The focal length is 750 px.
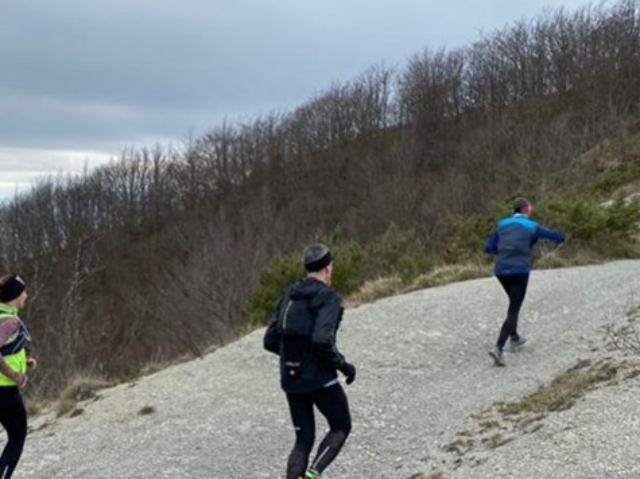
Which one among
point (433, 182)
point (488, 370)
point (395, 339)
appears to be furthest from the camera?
point (433, 182)

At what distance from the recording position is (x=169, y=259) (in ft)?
195

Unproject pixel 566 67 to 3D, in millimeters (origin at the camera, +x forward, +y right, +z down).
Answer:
(57072, 17762, -12423)

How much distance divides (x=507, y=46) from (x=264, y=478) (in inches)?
2464

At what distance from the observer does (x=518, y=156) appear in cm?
4160

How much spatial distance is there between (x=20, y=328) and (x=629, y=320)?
7899 millimetres

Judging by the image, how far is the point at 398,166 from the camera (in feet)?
186

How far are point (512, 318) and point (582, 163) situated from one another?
89.0 ft

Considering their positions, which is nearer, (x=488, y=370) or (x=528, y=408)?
(x=528, y=408)

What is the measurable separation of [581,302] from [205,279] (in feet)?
87.2

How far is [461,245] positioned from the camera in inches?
830

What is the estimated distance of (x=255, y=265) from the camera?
123ft

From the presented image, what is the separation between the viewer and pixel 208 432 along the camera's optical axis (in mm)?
8369

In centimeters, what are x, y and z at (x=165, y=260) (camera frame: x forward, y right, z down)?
(5979, -1258, 170)

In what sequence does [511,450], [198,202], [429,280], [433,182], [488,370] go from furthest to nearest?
[198,202], [433,182], [429,280], [488,370], [511,450]

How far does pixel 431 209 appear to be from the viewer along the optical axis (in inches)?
1760

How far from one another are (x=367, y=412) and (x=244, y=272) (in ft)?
94.5

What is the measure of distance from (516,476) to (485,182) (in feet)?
128

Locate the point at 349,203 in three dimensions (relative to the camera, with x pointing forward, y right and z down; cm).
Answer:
(5828, 219, -271)

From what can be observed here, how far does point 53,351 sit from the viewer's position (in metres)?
28.3

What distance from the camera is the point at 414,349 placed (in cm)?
1100

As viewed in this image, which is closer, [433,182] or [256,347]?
[256,347]
